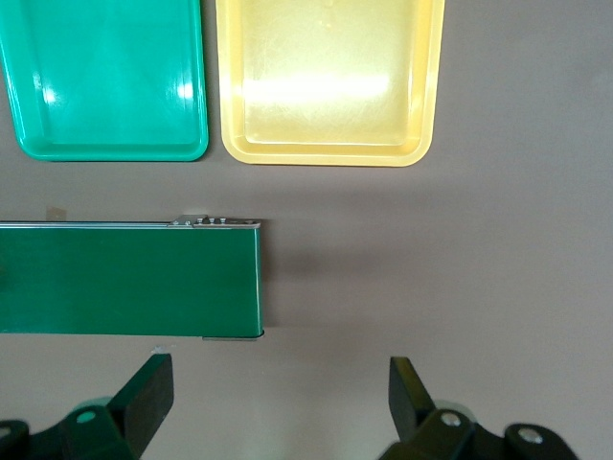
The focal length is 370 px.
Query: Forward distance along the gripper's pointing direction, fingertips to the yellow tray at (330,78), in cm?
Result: 33.7
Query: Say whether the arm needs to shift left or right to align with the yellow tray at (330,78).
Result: right
